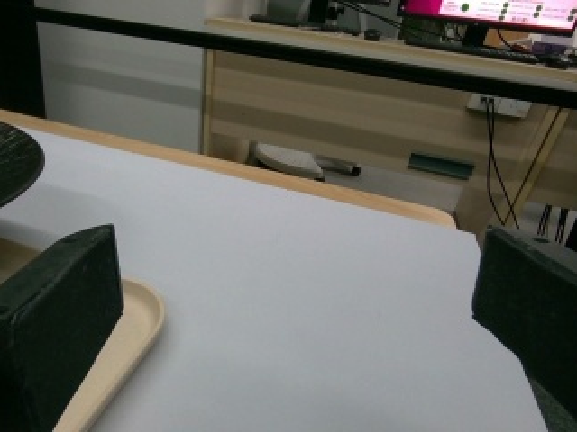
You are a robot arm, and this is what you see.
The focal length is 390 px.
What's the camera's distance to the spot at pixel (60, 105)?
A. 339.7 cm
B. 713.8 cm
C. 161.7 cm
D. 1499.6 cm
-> C
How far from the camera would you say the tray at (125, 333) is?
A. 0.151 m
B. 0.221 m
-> B
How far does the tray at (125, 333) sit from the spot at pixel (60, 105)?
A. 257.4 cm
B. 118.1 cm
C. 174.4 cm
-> C
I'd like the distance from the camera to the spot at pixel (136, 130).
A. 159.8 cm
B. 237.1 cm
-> A
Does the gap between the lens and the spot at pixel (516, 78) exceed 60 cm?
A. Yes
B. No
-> A
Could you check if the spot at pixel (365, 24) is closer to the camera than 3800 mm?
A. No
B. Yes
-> B
